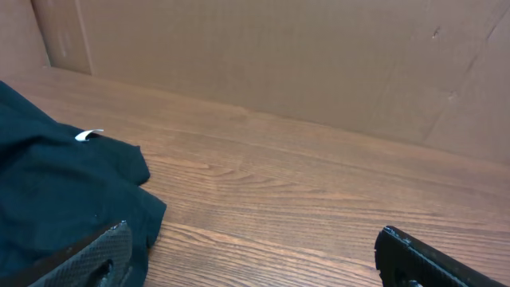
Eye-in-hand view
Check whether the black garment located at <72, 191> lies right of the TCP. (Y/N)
N
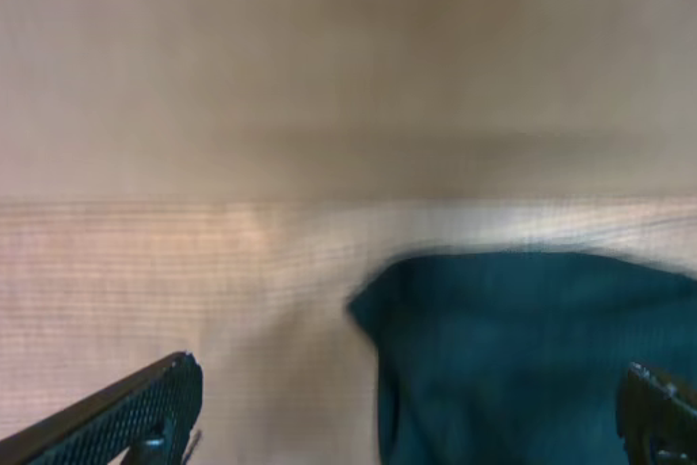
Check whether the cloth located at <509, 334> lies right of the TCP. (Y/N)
Y
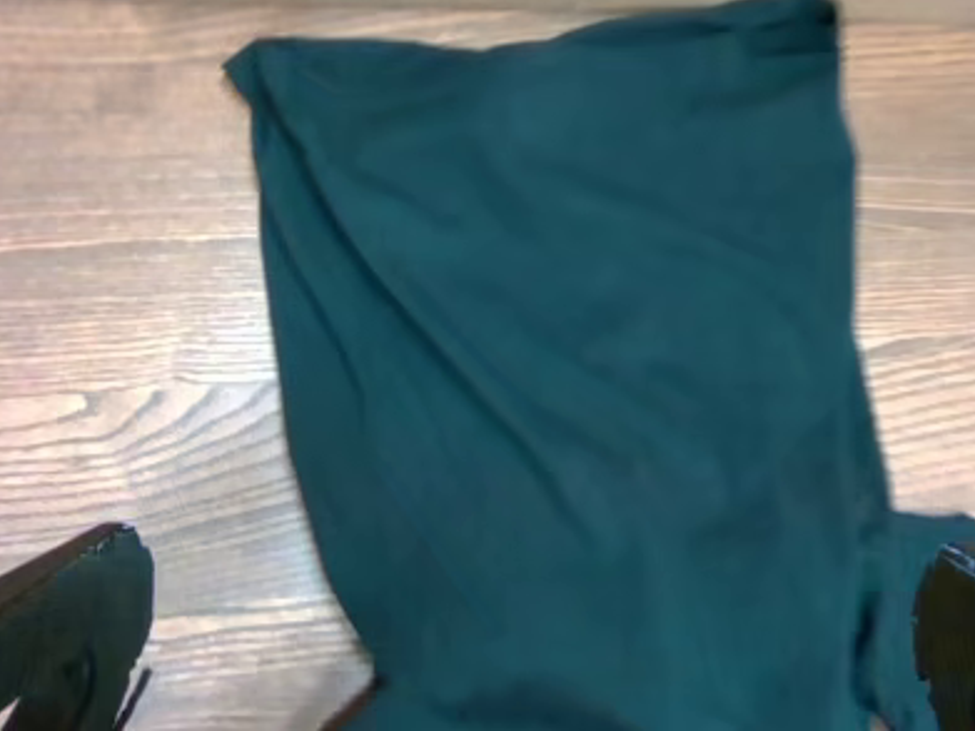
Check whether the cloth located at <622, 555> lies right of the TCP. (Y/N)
Y
